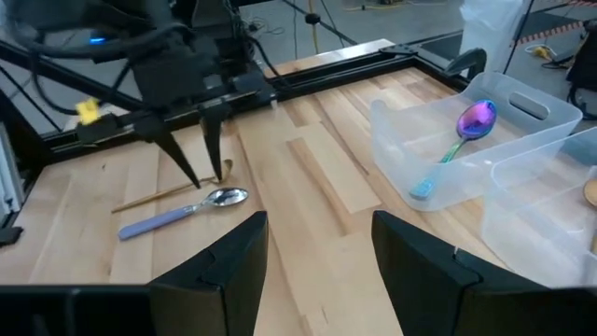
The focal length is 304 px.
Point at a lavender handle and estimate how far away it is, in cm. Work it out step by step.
Pixel: (178, 212)
Endpoints: (118, 232), (245, 190)
Span in the image = √((245 − 118)² + (232 − 190)²) = 134 px
Real span ≈ 16.3 cm
Distance from the camera = focal length × real span ÷ span in the image = 304 × 16.3 ÷ 134 = 37.0 cm
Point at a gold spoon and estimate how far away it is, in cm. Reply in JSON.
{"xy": [163, 192], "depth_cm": 42.0}
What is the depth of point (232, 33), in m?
0.476
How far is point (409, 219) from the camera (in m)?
0.340
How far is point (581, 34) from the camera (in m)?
2.536
